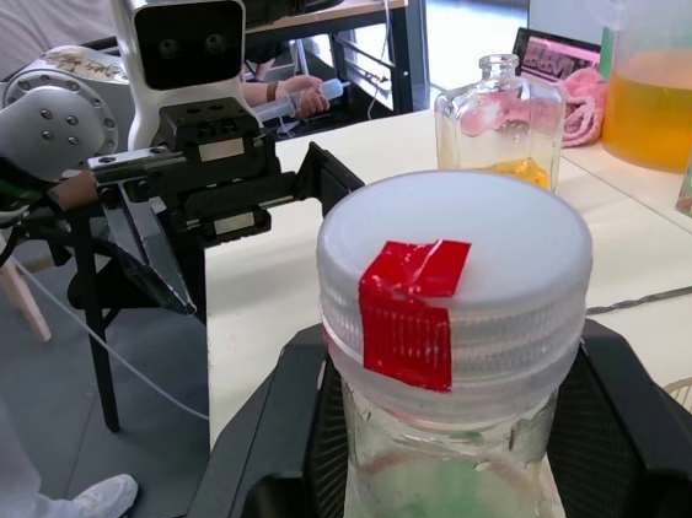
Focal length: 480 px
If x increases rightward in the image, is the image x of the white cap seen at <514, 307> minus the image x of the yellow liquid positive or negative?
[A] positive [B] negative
[B]
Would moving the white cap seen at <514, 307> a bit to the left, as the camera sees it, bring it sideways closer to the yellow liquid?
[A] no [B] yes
[A]
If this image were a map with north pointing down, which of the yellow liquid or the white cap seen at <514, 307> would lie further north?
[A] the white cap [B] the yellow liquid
[A]
